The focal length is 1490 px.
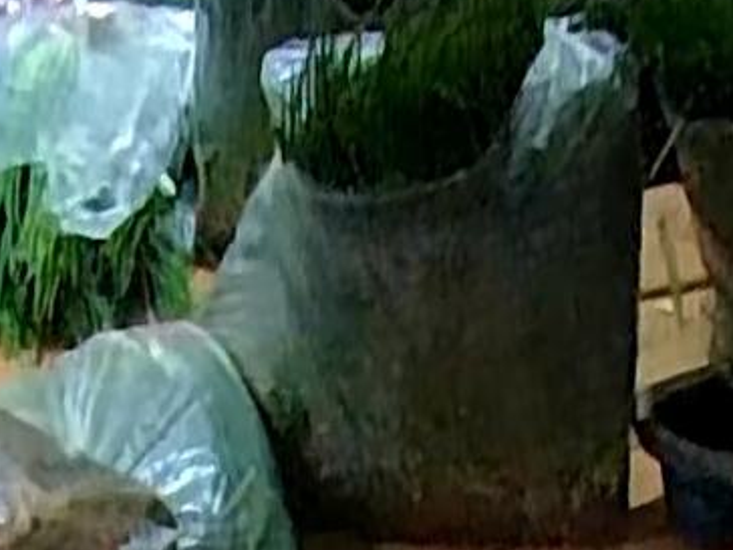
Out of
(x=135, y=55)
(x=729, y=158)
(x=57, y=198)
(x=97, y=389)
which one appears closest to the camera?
(x=729, y=158)

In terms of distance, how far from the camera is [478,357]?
1345mm

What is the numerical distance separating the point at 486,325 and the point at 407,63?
0.249 metres

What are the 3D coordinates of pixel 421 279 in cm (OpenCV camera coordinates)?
(4.7, 0.4, 128.0)

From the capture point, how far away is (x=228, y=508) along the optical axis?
1222 millimetres

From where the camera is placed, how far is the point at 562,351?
4.520 feet

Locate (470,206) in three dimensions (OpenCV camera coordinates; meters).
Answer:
(0.085, -0.056, 1.243)

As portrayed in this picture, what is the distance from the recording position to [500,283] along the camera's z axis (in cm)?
130.6

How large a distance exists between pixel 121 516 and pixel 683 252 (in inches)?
23.44

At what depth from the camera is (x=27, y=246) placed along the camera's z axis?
172.9 cm

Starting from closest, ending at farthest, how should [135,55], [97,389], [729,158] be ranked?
1. [729,158]
2. [97,389]
3. [135,55]

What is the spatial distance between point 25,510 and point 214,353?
43.7 centimetres

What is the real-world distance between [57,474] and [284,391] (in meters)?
0.329

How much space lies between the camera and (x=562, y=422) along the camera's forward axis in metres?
1.405

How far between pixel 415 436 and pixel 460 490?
0.075 m

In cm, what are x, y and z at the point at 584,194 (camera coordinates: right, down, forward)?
(18.6, -6.8, 128.8)

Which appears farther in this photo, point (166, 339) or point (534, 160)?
point (166, 339)

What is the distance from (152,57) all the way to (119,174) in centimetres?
18.1

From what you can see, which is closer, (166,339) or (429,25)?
(429,25)

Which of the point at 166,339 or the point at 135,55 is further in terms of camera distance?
the point at 135,55

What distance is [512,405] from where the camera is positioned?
4.528 ft

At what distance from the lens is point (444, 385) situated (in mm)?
1348

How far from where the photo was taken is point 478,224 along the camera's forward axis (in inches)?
49.47
